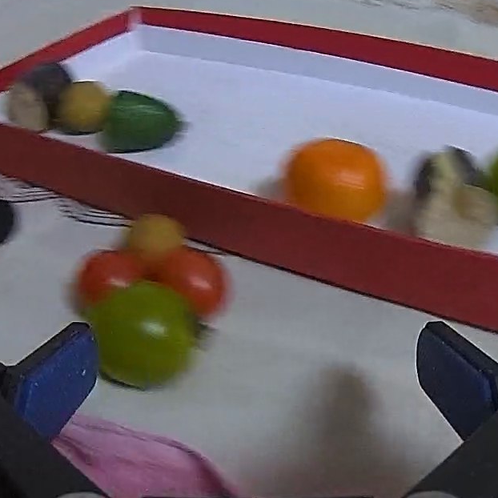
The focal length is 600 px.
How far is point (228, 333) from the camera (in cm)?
20.2
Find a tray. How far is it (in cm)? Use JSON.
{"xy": [254, 90], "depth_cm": 36.9}
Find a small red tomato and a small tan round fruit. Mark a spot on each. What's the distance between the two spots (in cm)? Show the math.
Small red tomato: at (186, 271), depth ≈ 20.1 cm
Small tan round fruit: at (155, 234), depth ≈ 21.7 cm
Difference across the image ≈ 1.7 cm
Depth difference = 21.7 - 20.1 = 1.6 cm
Straight-line distance = √(difference across the image² + depth difference²) = √(1.7² + 1.6²) = 2.3 cm
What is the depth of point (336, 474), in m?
0.15
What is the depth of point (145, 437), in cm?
15.1
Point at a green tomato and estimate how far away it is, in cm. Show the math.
Location: (142, 325)
Edges: (132, 283), (157, 384)
Size in pixels = √((157 - 132)² + (384 - 283)²) = 104 px
Actual size ≈ 3.2 cm
Depth = focal length · actual size / size in pixels = 600 · 3.2 / 104 = 18.5 cm
